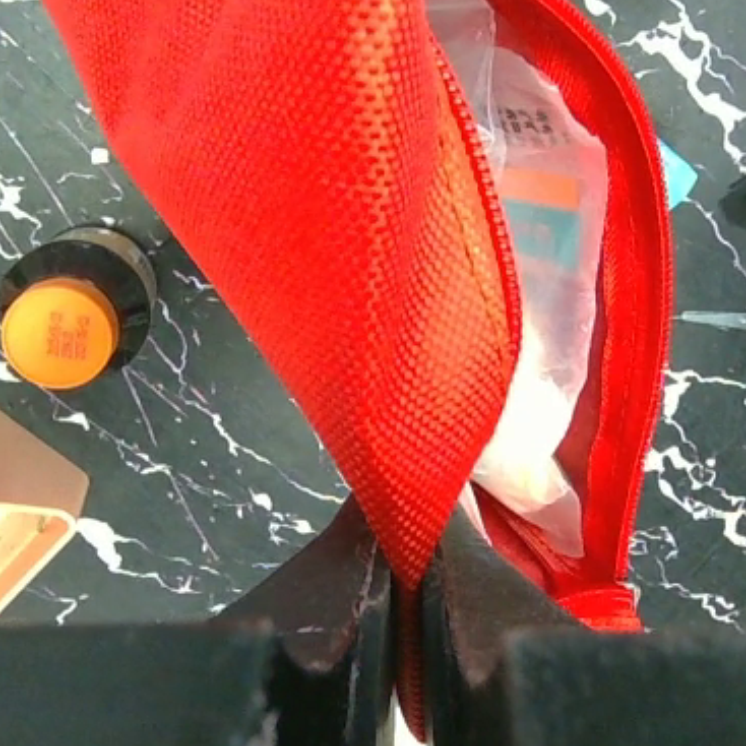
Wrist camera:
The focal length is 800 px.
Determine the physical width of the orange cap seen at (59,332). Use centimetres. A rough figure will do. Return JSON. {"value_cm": 3}
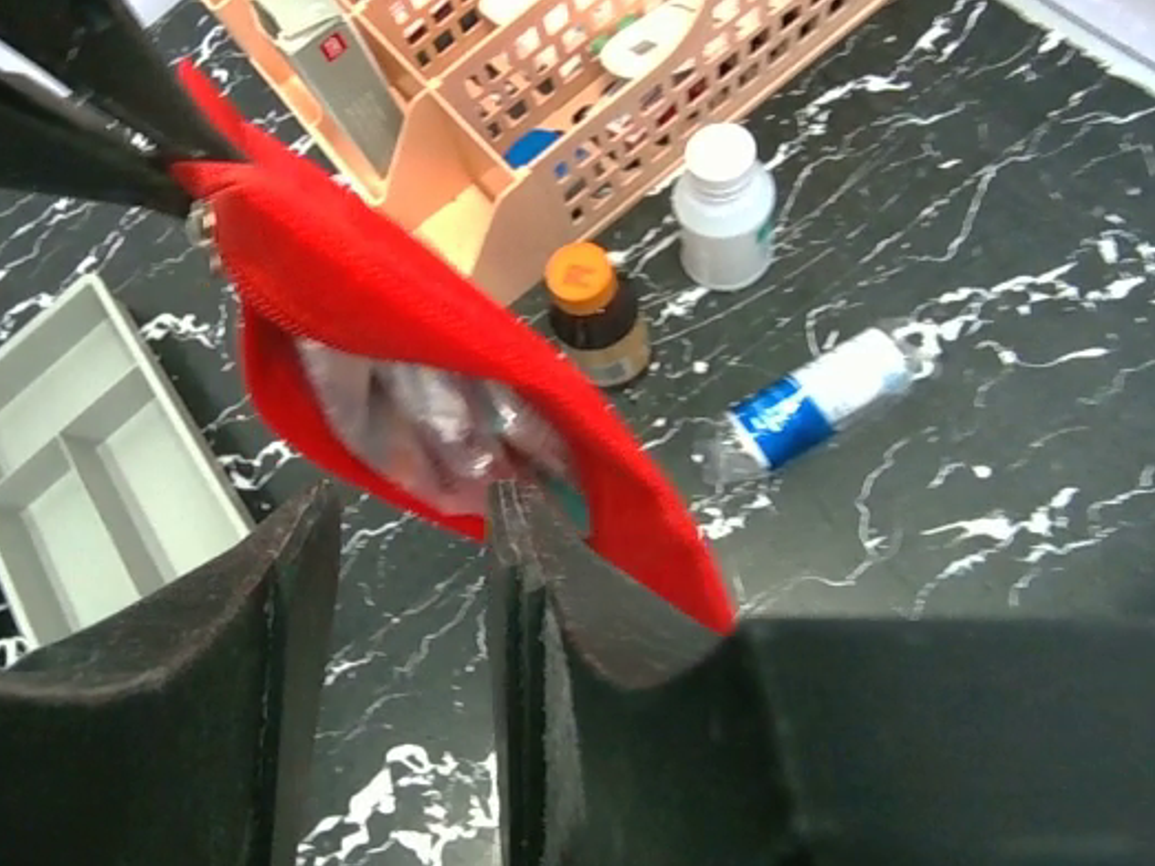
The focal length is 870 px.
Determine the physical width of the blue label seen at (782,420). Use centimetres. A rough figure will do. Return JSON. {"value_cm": 3}
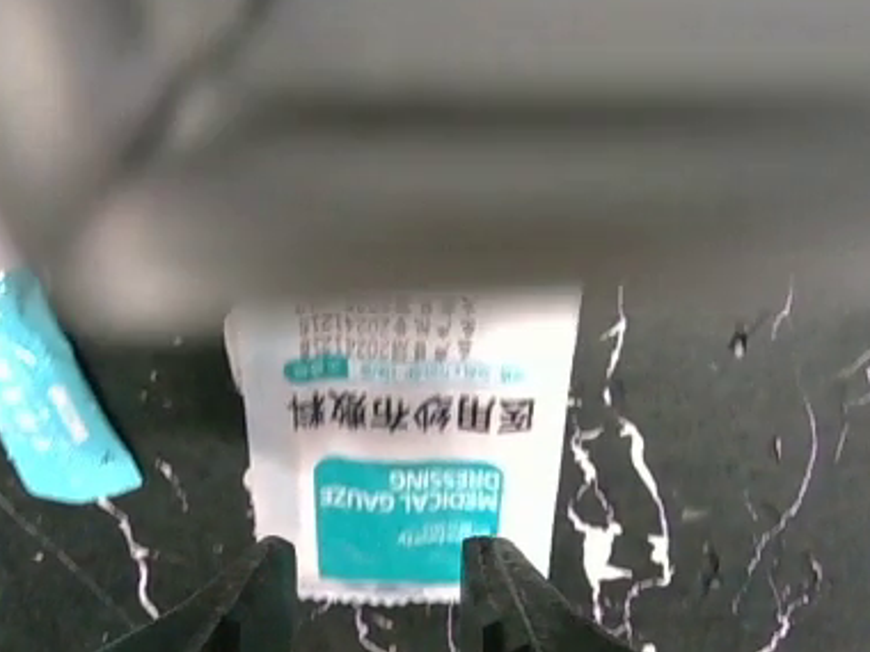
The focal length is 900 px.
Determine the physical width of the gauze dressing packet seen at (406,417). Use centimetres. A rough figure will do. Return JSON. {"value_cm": 6}
